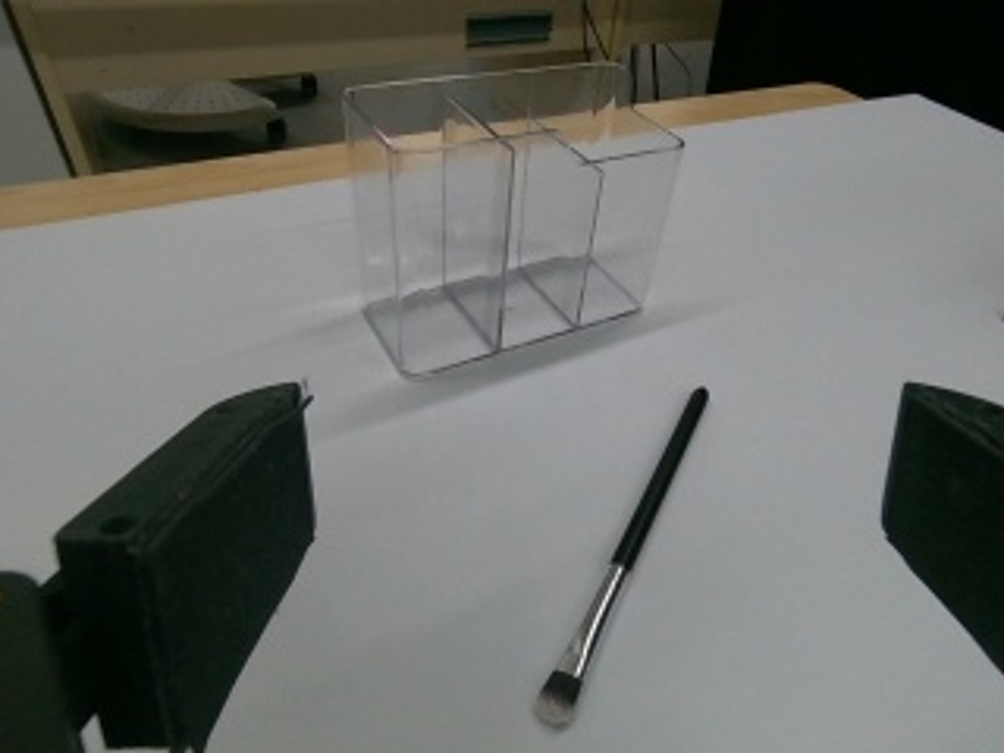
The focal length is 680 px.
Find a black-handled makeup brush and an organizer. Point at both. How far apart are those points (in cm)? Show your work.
Black-handled makeup brush: pixel (556, 698), depth ≈ 19.1 cm
Organizer: pixel (516, 170), depth ≈ 24.4 cm
Difference in the image plane ≈ 16.4 cm
Depth difference = 24.4 − 19.1 = 5.3 cm
Total distance = √(difference in the image plane² + depth difference²) = √(16.4² + 5.3²) = 17.2 cm
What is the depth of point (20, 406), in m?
0.259
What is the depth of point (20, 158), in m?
1.186
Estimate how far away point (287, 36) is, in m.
1.305
